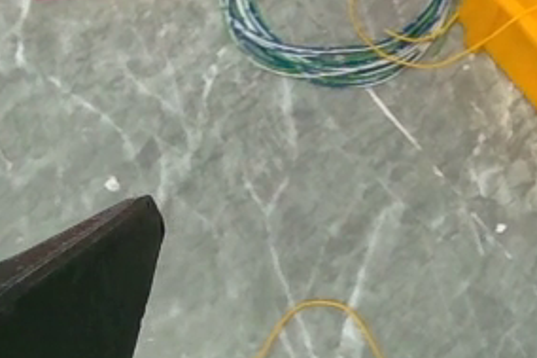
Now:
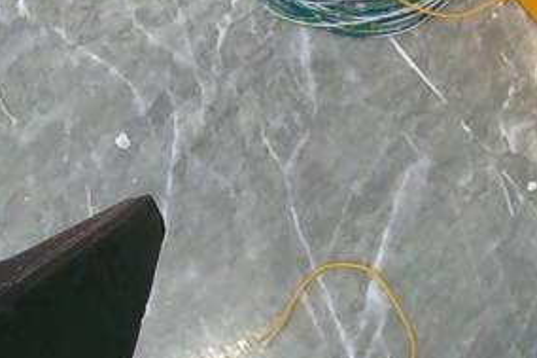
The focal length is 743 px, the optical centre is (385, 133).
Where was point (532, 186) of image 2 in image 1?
[501, 228]
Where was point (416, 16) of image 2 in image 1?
[393, 67]
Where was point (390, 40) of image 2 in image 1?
[367, 90]
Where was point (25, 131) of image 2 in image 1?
[19, 175]
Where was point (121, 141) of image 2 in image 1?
[111, 184]
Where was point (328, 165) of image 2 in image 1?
[307, 208]
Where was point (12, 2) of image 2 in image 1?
[11, 54]
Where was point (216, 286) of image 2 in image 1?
[198, 324]
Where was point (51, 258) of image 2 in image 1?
on the gripper
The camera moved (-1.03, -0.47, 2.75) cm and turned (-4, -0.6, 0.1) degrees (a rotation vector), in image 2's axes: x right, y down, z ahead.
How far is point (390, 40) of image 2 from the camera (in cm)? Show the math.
Match in image 1: (367, 90)
Lens distortion: small
Without the rotation = (367, 90) rotated by (4, 0.6, -0.1) degrees = (375, 38)
Shift in x = 375 − 390 = -15 px
Pixels from centre = 375 − 385 = -10 px
Depth = (focal length × move right − pixels from centre × move ahead) / shift = (743 × (-1.03) − (-10) × 2.75) / (-15) = (-765.29 − (-27.5)) / (-15) = -737.79 / (-15) = 49.2 cm
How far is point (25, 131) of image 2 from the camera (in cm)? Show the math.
Match in image 1: (19, 175)
Lens distortion: small
Without the rotation = (19, 175) rotated by (4, 0.6, -0.1) degrees = (29, 124)
Shift in y = 124 − 131 = -7 px, too small to triangulate
Estimated depth ≈ 45.4 cm
